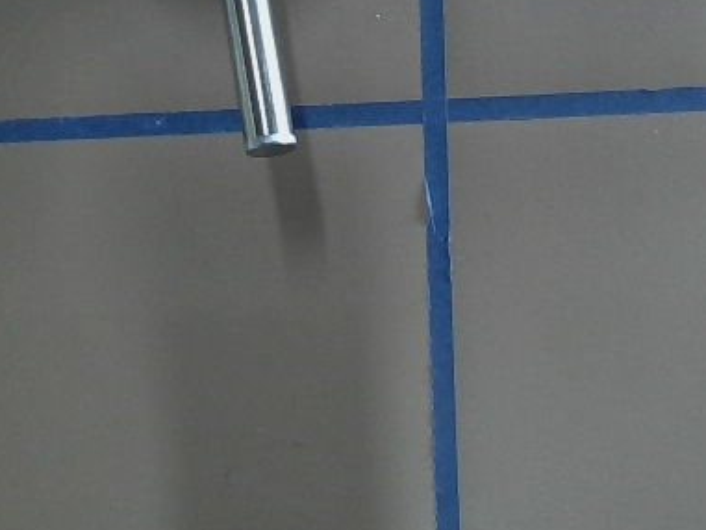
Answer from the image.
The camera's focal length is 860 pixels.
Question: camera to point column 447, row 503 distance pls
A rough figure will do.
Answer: 36cm

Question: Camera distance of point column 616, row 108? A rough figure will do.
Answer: 34cm

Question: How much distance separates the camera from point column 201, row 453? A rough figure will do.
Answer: 38cm

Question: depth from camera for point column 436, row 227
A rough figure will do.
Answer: 36cm

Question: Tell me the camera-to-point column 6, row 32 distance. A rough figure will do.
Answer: 38cm

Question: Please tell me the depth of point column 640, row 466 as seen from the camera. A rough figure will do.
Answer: 35cm

